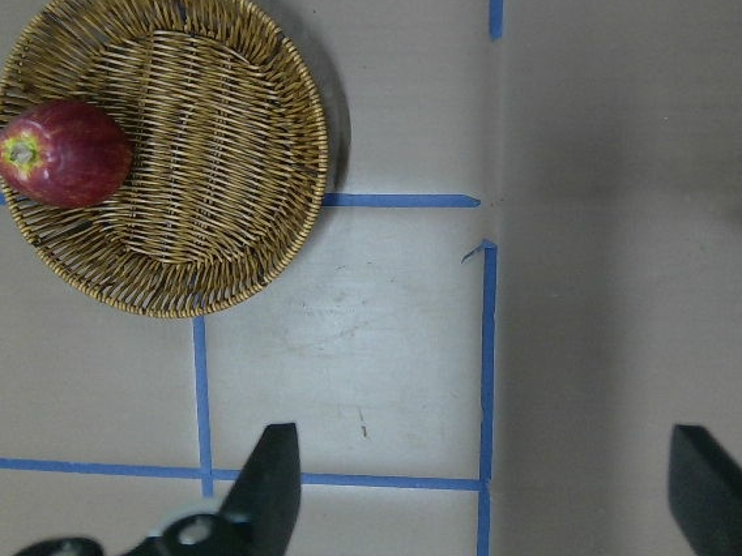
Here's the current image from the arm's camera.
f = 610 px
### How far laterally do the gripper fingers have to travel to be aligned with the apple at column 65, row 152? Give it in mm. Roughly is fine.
left 260mm

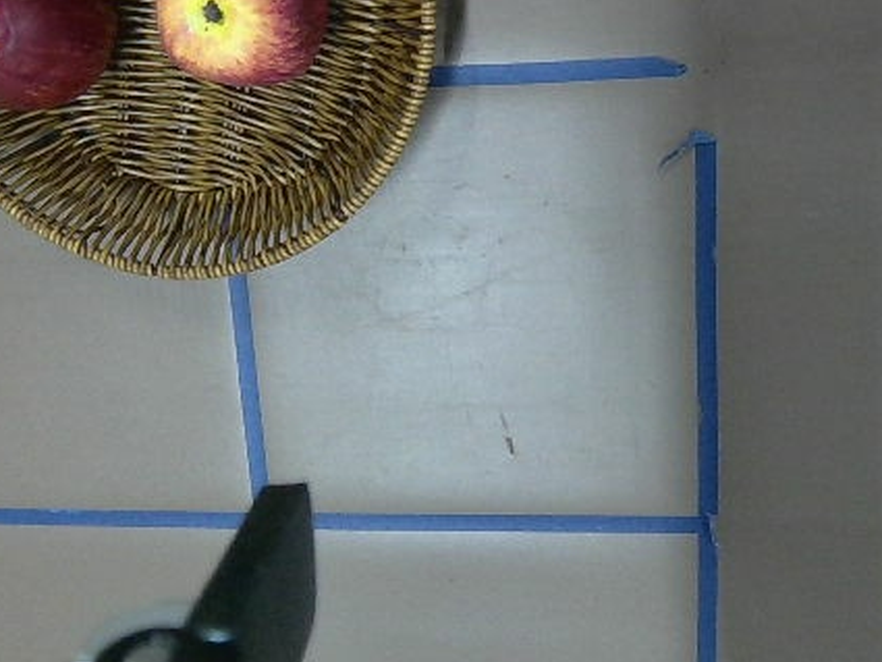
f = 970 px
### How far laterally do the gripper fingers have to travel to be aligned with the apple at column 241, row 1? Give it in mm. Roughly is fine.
left 130mm

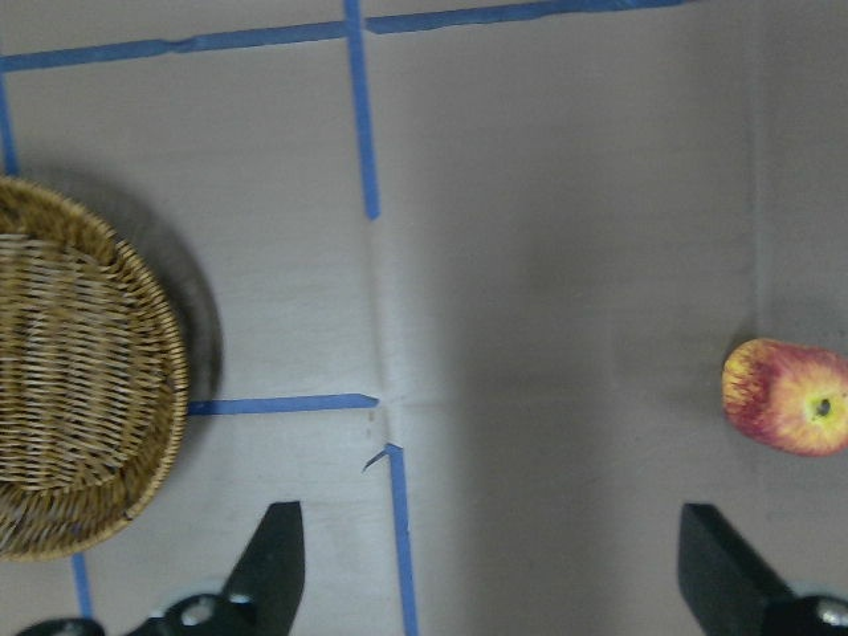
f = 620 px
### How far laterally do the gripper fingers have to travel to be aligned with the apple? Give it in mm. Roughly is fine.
right 174mm

